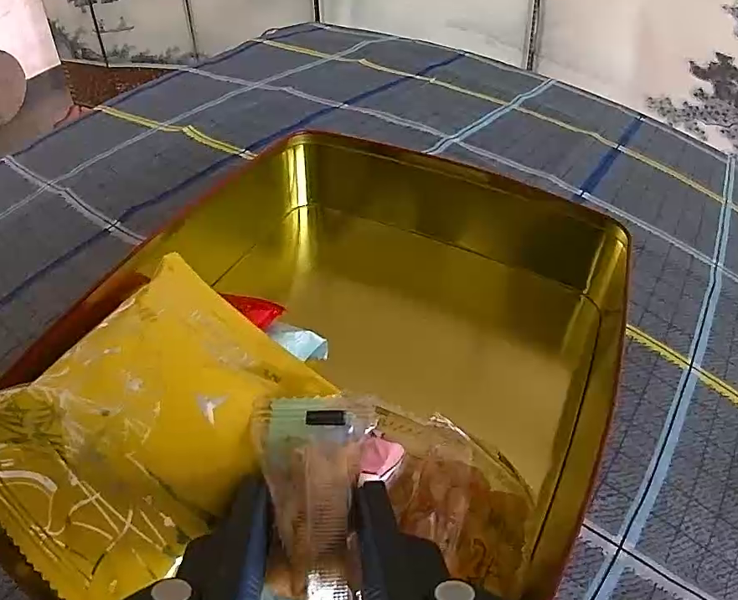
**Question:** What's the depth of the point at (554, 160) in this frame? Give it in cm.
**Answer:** I'd say 35cm.

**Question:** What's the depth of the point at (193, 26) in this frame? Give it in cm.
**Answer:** I'd say 131cm.

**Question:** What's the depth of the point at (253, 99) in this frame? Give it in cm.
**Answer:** I'd say 42cm.

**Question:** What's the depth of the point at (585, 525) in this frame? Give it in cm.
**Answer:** I'd say 16cm.

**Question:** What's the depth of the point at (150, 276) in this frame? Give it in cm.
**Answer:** I'd say 19cm.

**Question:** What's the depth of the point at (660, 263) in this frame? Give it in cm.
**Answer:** I'd say 27cm.

